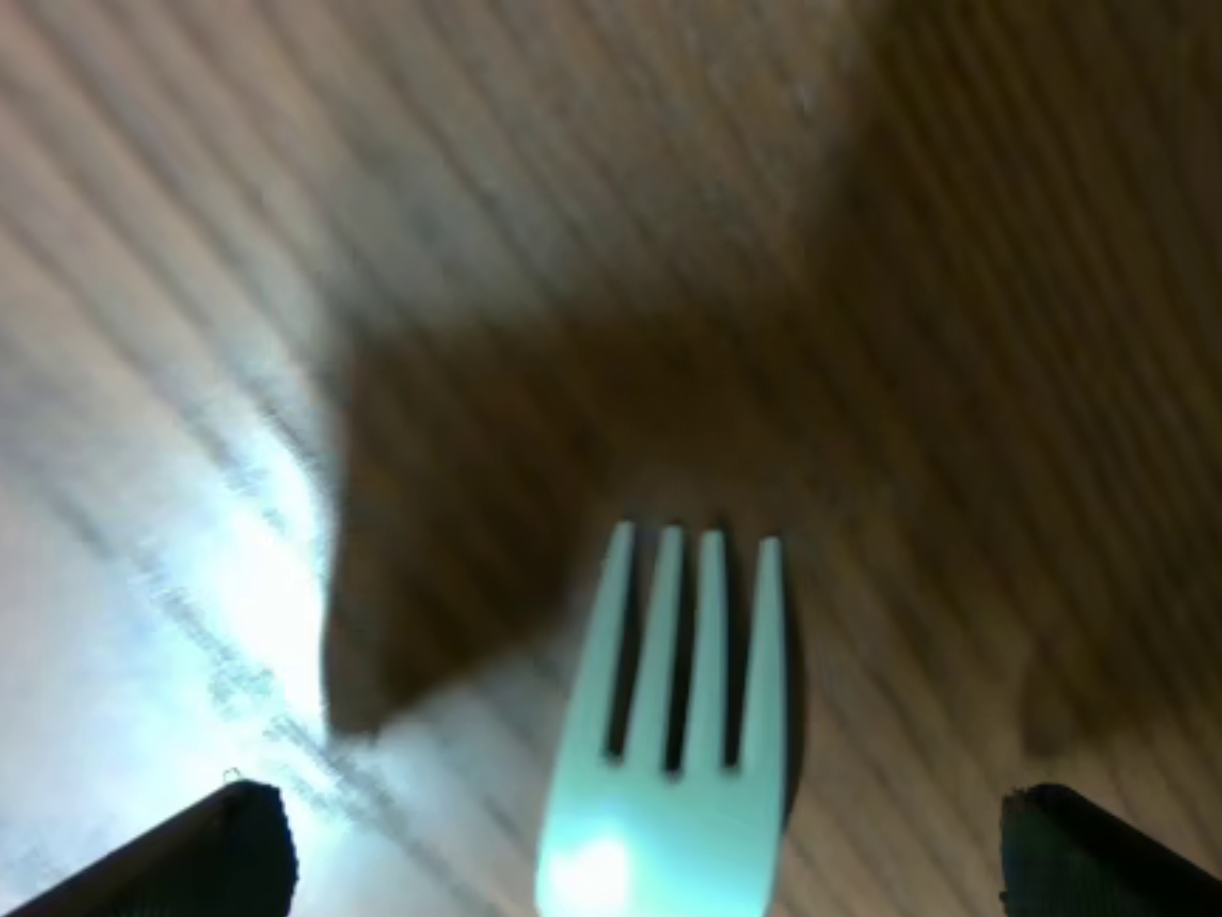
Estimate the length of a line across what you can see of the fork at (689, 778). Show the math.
Real span ≈ 2.4 cm
Edge pixels: (557, 761), (783, 790)
Apparent span = sqrt((783 - 557)^2 + (790 - 761)^2) = 228 px
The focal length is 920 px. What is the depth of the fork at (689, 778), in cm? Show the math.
Distance from the camera = focal length * real span / apparent span = 920 * 2.4 / 228 = 9.7 cm
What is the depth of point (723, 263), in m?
0.089
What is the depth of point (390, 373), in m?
0.093
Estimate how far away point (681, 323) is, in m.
0.091
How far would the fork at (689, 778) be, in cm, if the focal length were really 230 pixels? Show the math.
Distance from the camera = focal length * real span / apparent span = 230 * 2.4 / 228 = 2.4 cm
